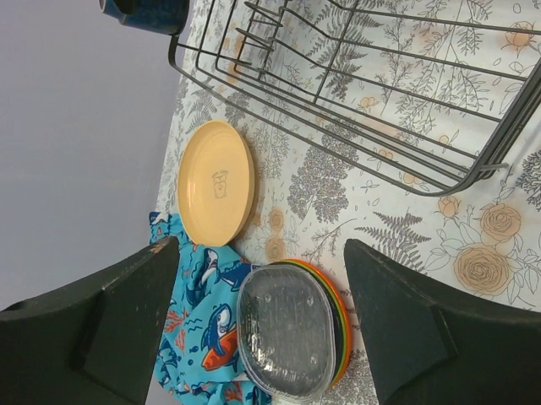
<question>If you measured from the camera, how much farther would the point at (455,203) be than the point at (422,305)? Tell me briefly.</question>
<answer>Around 0.202 metres, I think.</answer>
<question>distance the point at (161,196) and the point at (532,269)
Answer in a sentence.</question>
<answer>It comes to 0.618 metres.</answer>
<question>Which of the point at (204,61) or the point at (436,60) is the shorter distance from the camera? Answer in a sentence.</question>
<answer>The point at (436,60) sits closer.</answer>
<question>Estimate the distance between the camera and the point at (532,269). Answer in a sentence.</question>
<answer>The depth is 0.241 metres.</answer>
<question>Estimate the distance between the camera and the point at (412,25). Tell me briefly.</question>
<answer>Somewhere near 0.311 metres.</answer>
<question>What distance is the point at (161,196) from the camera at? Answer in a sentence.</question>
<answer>Its depth is about 0.695 metres.</answer>
